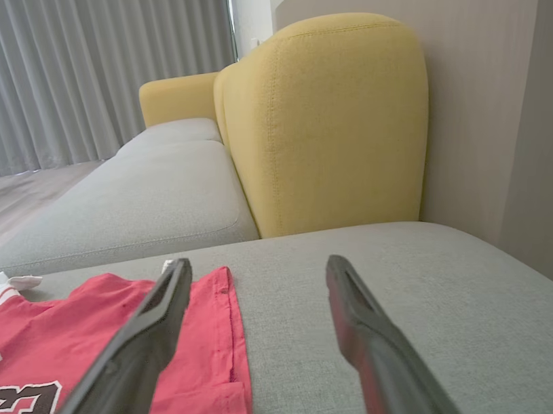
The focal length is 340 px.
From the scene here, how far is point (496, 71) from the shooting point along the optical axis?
1.651 feet

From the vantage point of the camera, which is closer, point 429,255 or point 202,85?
point 429,255

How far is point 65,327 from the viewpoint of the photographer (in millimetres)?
310

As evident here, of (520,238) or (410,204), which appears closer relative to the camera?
(520,238)

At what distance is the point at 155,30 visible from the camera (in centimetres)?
340.7

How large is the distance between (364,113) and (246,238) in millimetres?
325

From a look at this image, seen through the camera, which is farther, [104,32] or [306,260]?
[104,32]

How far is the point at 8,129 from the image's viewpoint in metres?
3.356

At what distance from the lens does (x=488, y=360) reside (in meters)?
0.260

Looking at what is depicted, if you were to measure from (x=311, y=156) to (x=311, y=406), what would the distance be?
428mm

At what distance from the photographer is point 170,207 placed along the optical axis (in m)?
0.727

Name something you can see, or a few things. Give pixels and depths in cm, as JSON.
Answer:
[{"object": "garment", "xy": [24, 349], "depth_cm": 28.9}, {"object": "yellow backrest cushion", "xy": [321, 119], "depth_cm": 57.2}]

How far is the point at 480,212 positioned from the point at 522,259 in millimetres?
96

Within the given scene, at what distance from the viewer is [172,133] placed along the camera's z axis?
6.847ft

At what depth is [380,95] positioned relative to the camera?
57.9 cm

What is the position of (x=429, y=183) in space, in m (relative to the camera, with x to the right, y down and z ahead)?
(0.299, -0.043, 0.681)

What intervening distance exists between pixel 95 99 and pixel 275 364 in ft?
12.805

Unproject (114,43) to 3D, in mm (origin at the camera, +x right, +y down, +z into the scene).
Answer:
(-1612, -1628, 3357)
